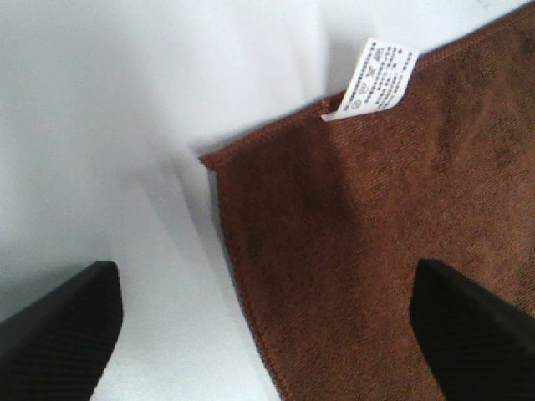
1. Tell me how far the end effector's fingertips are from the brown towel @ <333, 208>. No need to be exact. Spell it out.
Five centimetres
